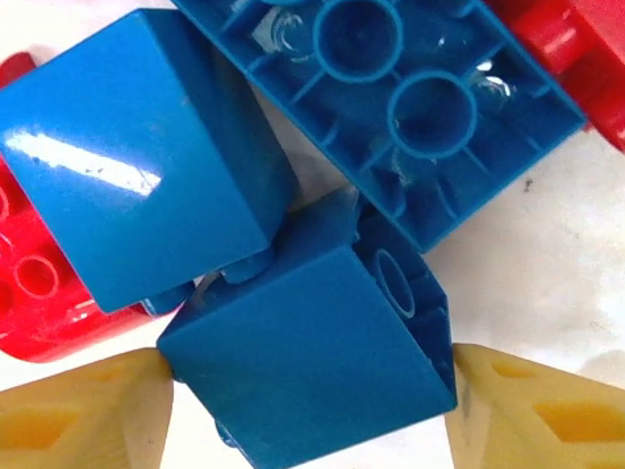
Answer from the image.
Suppose the wrist-camera picture is spun 180 degrees. Of the long blue brick at (x=355, y=38) or the small blue brick at (x=309, y=374), which ends up closer to the image's top?
=> The small blue brick
In top-left-origin pixel coordinates, is the y of the long blue brick at (x=355, y=38) minus the y of the small blue brick at (x=309, y=374) negative or positive?
=> Negative
